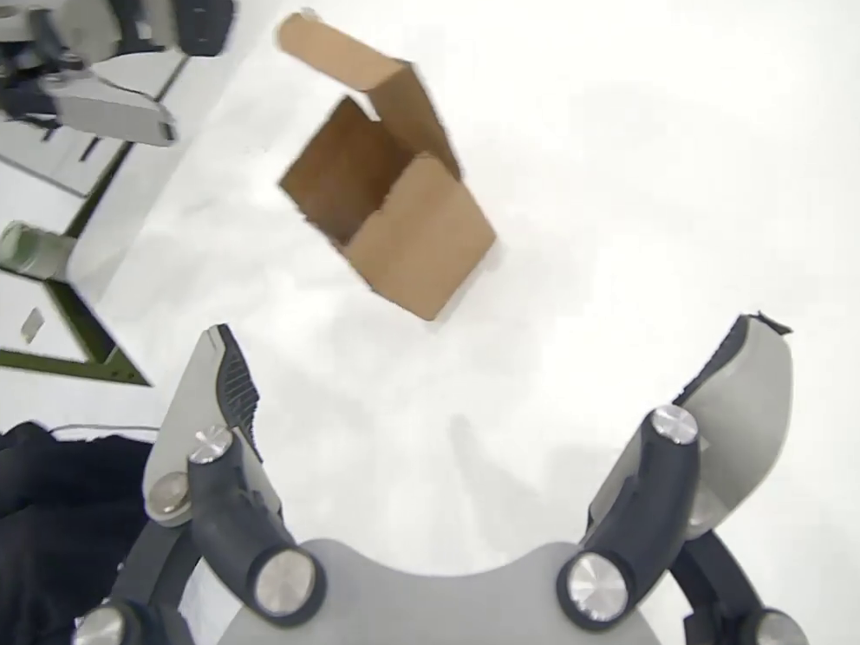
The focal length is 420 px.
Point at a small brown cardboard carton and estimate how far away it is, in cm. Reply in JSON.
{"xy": [386, 165], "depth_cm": 27.7}
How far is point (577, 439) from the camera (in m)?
0.250
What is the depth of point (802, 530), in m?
0.198
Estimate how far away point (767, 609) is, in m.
0.064
